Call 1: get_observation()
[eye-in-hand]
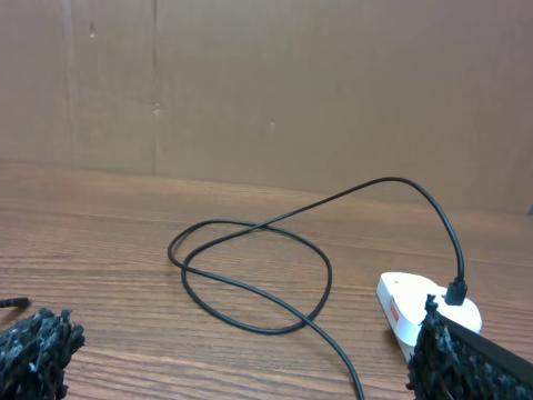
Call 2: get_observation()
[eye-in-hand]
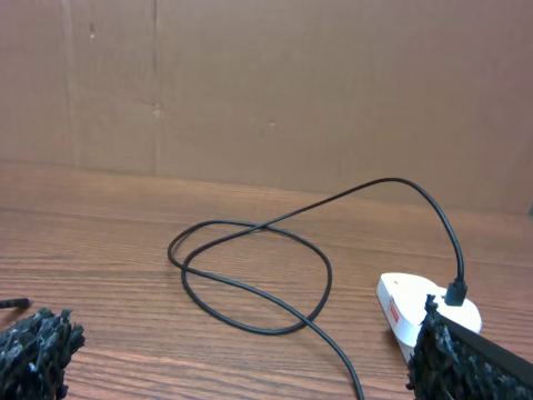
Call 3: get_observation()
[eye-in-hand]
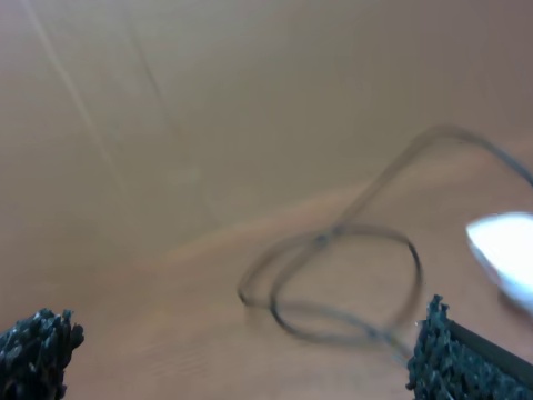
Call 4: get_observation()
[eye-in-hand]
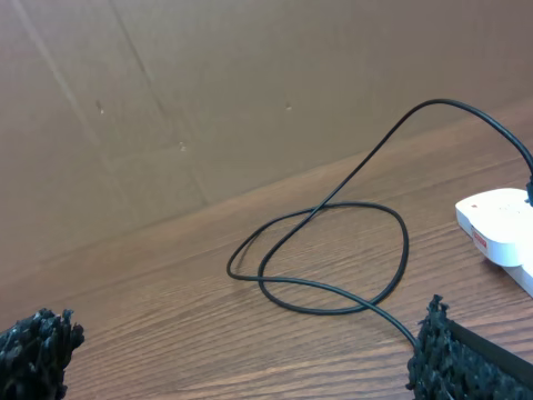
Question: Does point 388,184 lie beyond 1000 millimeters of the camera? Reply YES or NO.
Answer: NO

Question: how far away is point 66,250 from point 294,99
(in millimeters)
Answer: approximately 534 millimeters

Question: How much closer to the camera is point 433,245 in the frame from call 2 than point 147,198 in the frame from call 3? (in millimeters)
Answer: 137 millimeters

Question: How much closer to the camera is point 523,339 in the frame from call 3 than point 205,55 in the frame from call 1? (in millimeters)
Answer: 270 millimeters

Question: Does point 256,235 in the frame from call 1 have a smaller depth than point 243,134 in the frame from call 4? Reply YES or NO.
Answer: YES

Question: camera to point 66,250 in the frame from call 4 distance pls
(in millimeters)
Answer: approximately 705 millimeters

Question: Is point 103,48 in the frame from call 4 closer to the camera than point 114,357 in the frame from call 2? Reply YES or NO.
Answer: NO

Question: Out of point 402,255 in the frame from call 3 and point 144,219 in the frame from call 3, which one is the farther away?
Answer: point 144,219 in the frame from call 3

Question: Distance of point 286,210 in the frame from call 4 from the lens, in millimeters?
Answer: approximately 527 millimeters

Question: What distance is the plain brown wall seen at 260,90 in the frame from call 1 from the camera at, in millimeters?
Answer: approximately 568 millimeters

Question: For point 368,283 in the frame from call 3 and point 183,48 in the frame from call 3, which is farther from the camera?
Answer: point 183,48 in the frame from call 3

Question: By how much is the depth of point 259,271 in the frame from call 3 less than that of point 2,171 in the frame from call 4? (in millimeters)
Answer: 147 millimeters

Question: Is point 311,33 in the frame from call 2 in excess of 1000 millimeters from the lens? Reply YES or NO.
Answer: NO

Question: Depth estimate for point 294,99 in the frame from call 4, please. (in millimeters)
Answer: approximately 575 millimeters

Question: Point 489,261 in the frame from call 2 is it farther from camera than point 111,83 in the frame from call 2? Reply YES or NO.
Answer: NO

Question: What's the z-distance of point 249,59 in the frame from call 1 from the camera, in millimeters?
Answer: approximately 550 millimeters

